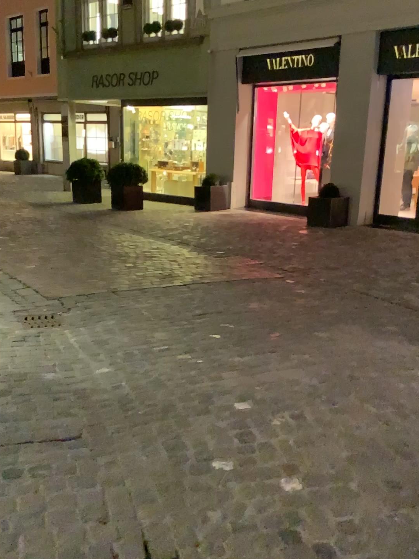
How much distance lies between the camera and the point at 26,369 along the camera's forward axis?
3492 mm

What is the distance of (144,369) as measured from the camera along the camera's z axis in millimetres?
3564

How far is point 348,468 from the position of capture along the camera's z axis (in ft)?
8.20

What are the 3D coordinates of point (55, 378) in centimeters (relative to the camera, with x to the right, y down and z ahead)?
(-86, 55, 339)

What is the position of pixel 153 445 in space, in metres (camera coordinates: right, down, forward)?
(-0.25, 0.73, 2.69)

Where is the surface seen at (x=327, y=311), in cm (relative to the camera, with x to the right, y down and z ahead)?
(95, 26, 490)

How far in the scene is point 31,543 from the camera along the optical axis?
78.3 inches

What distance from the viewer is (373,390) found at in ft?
10.9

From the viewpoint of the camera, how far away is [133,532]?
2086 mm

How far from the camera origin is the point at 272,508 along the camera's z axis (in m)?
2.22

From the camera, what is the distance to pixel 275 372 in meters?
3.55

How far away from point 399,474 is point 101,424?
4.42 ft

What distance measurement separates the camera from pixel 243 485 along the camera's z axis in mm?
2379
